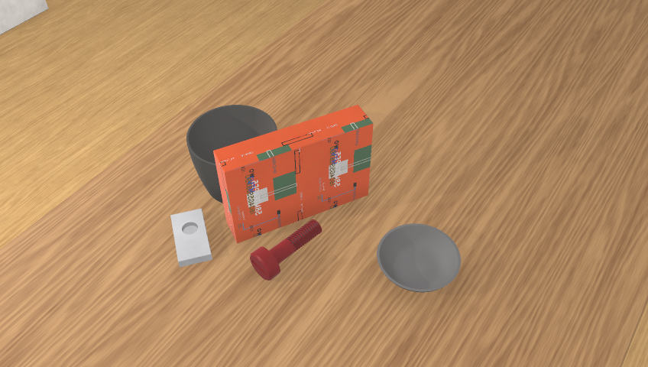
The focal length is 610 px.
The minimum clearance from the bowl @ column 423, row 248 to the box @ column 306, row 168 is 0.077 m.
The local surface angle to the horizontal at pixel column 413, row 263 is 0°.
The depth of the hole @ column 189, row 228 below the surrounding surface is 0.007 m.
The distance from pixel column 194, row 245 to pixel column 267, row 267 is 0.104 m.
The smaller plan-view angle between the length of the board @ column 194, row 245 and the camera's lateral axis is 74°.
